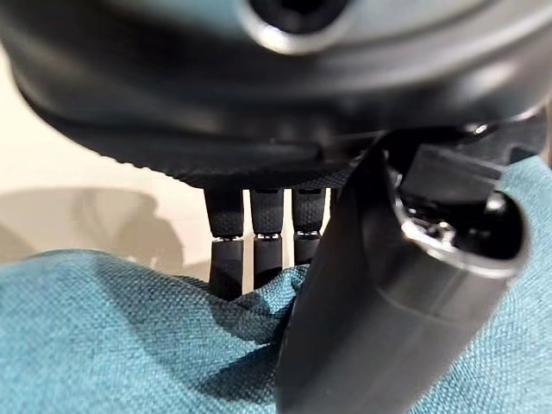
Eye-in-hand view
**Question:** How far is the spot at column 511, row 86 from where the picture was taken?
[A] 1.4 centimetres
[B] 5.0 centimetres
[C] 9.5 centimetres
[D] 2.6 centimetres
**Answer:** [B] 5.0 centimetres

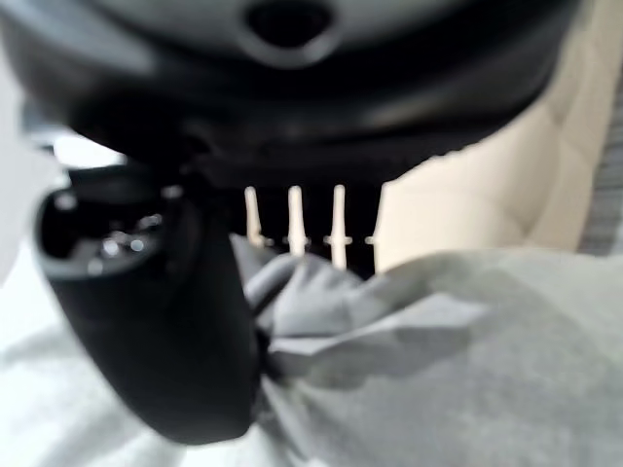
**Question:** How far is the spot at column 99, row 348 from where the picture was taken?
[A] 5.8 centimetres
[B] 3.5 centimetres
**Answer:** [A] 5.8 centimetres

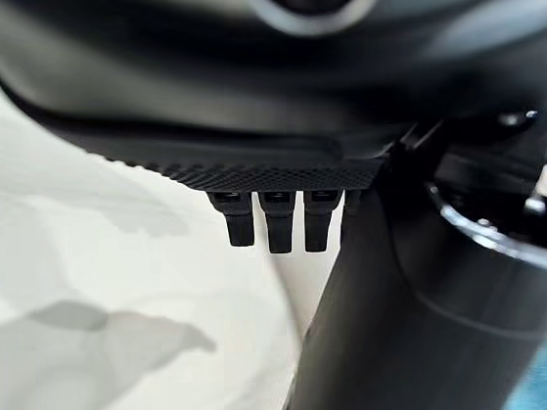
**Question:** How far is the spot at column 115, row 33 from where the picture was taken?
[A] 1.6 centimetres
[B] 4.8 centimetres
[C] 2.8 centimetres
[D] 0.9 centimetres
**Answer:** [B] 4.8 centimetres

